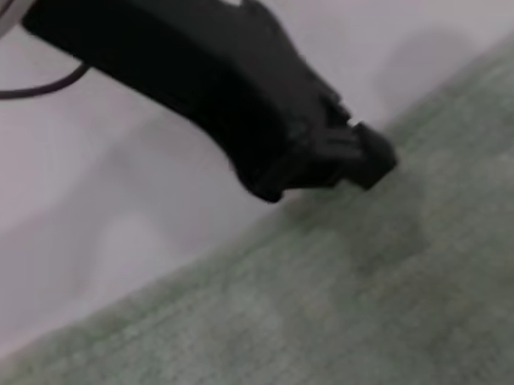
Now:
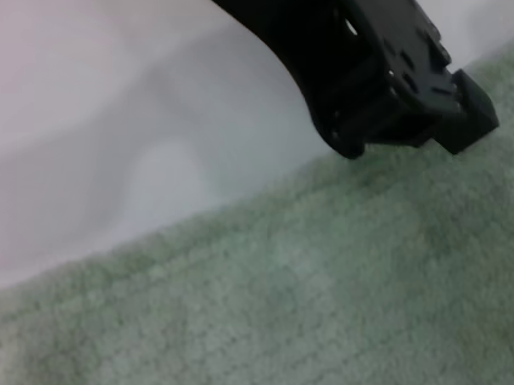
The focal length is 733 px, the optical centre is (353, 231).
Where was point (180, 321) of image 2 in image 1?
[154, 370]
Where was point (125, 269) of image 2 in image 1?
[103, 330]
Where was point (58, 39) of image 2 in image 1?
[27, 137]
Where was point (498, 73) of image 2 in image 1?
[407, 130]
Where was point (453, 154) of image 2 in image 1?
[375, 202]
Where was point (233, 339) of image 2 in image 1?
[201, 379]
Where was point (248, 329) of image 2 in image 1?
[213, 370]
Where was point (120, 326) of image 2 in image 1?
[103, 380]
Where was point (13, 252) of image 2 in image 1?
[4, 328]
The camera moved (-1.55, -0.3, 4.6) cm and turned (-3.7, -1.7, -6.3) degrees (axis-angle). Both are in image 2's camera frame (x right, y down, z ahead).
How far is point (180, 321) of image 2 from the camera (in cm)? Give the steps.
Same point in image 1: (154, 370)
Lens distortion: small
With the camera's turn undone = (154, 370) rotated by (3.7, 1.7, 6.3) degrees = (168, 300)
Parallax in y = 300 - 321 = -21 px
Pixels from centre = 300 - 231 = 69 px
Depth = (focal length * move down - pixels from centre * move ahead) / parallax = (733 * (-0.3) - 69 * 4.6) / (-21) = (-219.9 - 317.4) / (-21) = -537.3 / (-21) = 25.6 cm
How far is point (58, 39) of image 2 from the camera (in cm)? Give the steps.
Same point in image 1: (27, 137)
Lens distortion: small
With the camera's turn undone = (27, 137) rotated by (3.7, 1.7, 6.3) degrees = (64, 56)
Parallax in y = 56 - 39 = 17 px
Pixels from centre = 56 - 231 = -175 px
Depth = (focal length * move down - pixels from centre * move ahead) / parallax = (733 * (-0.3) - (-175) * 4.6) / 17 = (-219.9 - (-805)) / 17 = 585.1 / 17 = 34.4 cm
